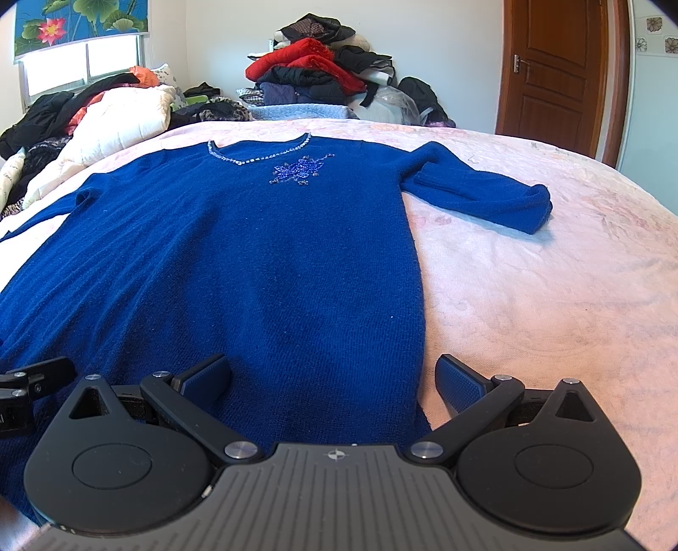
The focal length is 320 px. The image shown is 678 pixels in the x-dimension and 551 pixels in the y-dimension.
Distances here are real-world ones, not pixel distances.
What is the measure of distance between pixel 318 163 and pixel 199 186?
148 mm

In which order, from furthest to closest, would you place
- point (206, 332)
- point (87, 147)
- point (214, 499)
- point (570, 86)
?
1. point (570, 86)
2. point (87, 147)
3. point (206, 332)
4. point (214, 499)

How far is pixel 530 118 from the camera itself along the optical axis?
175.7 cm

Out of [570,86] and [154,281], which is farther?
[570,86]

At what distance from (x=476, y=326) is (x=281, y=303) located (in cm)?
10.8

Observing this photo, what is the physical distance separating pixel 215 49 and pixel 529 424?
3.068 m

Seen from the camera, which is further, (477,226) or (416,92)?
(416,92)

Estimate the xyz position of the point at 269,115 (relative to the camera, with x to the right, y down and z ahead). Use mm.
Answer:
(-215, -544, 913)

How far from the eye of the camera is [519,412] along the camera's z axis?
0.077 meters

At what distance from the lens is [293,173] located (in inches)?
13.61

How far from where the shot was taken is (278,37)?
1615 mm

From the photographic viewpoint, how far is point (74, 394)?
0.062 m

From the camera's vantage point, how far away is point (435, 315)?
0.554 ft

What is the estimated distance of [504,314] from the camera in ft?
0.550

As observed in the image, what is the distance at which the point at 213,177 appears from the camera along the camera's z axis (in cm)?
34.6

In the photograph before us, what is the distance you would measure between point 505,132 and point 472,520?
2.486 m

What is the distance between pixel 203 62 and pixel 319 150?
272.4 cm

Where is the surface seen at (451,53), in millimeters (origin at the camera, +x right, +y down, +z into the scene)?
(807, -1605, 1676)

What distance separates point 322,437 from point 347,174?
287 millimetres

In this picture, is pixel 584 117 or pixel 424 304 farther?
pixel 584 117

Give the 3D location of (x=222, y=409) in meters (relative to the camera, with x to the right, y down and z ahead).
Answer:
(-0.044, 0.049, 0.111)

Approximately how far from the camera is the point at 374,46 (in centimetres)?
178.4

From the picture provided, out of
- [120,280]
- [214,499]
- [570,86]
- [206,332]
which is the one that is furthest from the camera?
[570,86]
